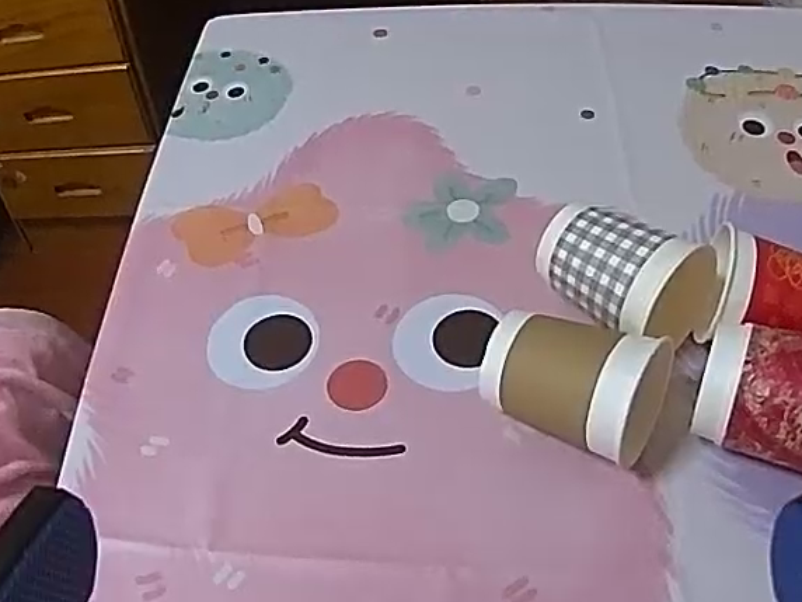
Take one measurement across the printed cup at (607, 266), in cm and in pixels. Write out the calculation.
Actual span ≈ 11.1 cm
Edges: (540, 240), (713, 307)
Span in pixels = √((713 - 540)² + (307 - 240)²) = 186 px
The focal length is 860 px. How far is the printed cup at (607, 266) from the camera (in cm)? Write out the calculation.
Distance from the camera = focal length × actual span / span in pixels = 860 × 11.1 / 186 = 51.3 cm
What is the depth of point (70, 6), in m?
1.189
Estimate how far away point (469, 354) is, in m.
0.521
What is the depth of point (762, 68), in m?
0.719
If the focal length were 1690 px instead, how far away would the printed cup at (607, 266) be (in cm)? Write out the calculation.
Distance from the camera = focal length × actual span / span in pixels = 1690 × 11.1 / 186 = 100.9 cm
